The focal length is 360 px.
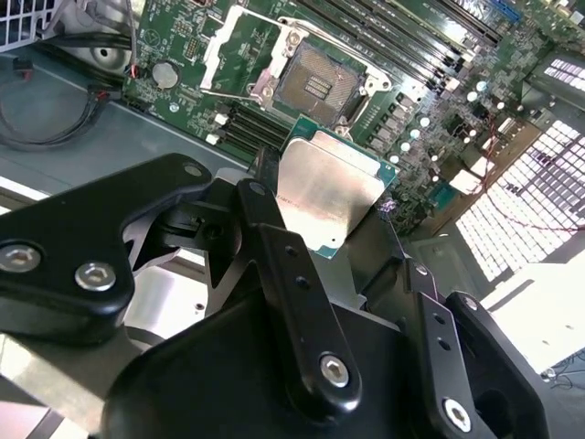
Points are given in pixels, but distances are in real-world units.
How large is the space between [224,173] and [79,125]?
0.595ft

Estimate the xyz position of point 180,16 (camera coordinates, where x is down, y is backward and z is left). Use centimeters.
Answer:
(-15.2, -27.0, 8.3)

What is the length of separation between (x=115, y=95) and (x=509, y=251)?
32.9 centimetres

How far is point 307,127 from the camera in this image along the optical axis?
5.37 inches

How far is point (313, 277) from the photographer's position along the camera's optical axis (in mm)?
82

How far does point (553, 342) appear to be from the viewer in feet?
1.700

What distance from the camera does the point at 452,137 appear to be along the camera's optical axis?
0.318 meters

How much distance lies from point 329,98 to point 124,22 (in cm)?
17.7

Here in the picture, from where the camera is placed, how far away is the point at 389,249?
0.420 feet

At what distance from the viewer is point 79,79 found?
0.302 metres

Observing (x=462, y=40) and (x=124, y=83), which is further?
(x=124, y=83)

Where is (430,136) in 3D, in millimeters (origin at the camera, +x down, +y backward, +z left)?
(-71, -319, -123)

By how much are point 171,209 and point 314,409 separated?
0.063 m

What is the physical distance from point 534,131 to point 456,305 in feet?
0.800

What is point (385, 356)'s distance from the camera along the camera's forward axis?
81mm

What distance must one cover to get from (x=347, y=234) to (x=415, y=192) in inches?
8.68

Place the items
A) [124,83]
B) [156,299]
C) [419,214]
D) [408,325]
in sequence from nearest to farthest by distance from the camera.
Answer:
[408,325]
[124,83]
[419,214]
[156,299]

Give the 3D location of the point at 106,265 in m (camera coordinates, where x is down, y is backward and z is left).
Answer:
(0.009, -0.065, 0.033)

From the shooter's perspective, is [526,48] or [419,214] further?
[419,214]

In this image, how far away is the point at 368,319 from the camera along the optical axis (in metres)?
0.090

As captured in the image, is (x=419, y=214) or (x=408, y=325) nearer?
(x=408, y=325)

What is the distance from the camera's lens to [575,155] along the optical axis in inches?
9.63

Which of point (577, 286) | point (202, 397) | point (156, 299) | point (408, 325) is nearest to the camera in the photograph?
point (202, 397)
